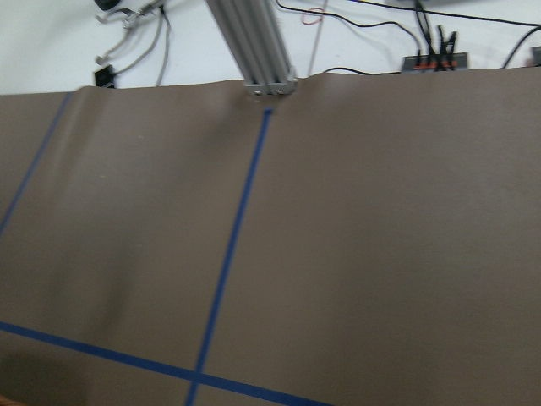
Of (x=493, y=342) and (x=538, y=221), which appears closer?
(x=493, y=342)

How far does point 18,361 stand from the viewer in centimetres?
47.0

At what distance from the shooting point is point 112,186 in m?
0.535

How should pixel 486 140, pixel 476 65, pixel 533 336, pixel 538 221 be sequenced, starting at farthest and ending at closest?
1. pixel 476 65
2. pixel 486 140
3. pixel 538 221
4. pixel 533 336

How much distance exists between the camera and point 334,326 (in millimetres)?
401

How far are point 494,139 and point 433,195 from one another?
96mm

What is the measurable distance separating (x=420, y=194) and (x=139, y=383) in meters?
0.372

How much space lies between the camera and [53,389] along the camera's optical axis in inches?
17.57

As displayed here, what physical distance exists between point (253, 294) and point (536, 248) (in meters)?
0.291

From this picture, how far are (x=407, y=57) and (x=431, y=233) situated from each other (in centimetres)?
31.4

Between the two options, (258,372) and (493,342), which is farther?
(258,372)

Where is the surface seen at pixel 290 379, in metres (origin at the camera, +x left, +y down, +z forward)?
(-0.020, 0.179, 0.392)

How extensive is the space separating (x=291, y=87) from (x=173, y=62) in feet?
1.013

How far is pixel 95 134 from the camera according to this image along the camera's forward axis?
57.9 centimetres

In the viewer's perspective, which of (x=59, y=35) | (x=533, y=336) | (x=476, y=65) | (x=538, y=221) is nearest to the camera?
(x=533, y=336)

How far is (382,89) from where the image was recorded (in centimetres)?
49.1

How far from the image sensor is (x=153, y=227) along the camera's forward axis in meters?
0.495

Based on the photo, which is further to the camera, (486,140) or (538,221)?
(486,140)

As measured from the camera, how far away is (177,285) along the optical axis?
1.502ft

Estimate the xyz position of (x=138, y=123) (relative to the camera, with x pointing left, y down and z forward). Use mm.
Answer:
(193, -113, 567)

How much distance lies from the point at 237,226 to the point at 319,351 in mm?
169

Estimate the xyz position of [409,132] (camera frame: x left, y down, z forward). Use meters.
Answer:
(-0.164, -0.082, 0.461)

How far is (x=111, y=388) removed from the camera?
431 mm
